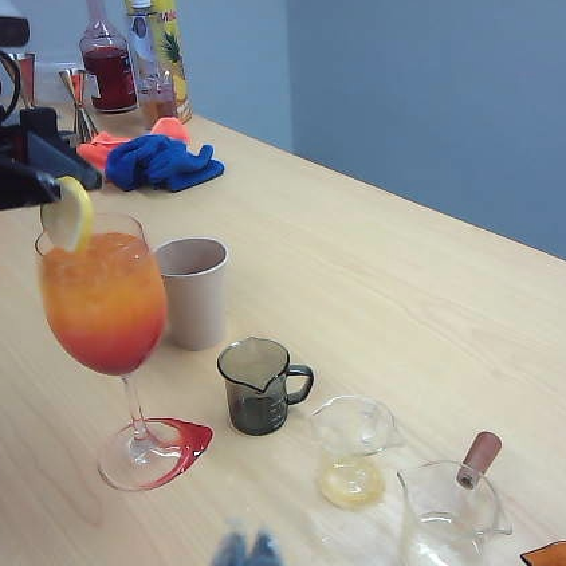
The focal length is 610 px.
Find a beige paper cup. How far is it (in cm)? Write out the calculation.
Location: (191, 262)
Edge pixels: (191, 238), (191, 349)
Size in the image = 349 - 238 = 111 px
Actual size ~ 11.1 cm
Depth = focal length * actual size / size in the image = 610 * 11.1 / 111 = 61.0 cm
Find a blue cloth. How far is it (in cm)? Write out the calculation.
Location: (156, 160)
Edge pixels: (107, 162), (220, 162)
Size in the image = 220 - 107 = 113 px
Actual size ~ 16.9 cm
Depth = focal length * actual size / size in the image = 610 * 16.9 / 113 = 91.2 cm
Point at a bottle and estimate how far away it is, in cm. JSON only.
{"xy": [102, 43], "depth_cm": 118.4}
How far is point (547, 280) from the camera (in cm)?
69.7
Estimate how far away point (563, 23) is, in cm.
152.3
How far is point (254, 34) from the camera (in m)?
2.268
